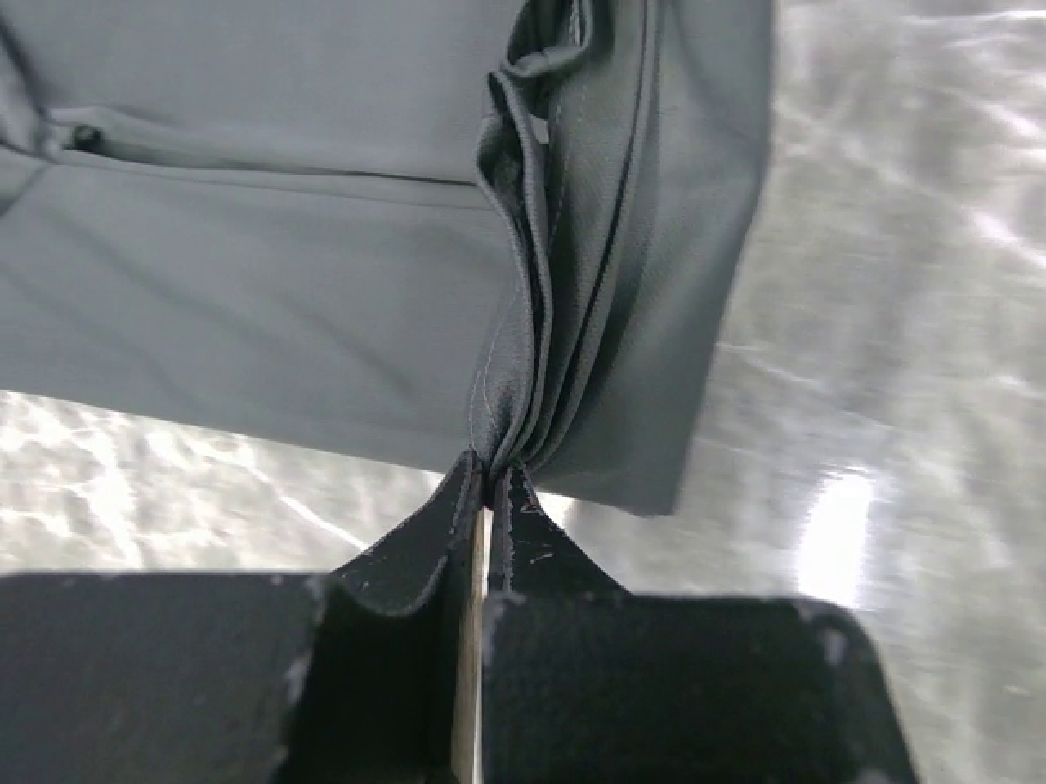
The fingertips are 7.9 centimetres off the table.
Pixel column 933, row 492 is 0.0 centimetres above the table.
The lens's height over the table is 22.3 centimetres.
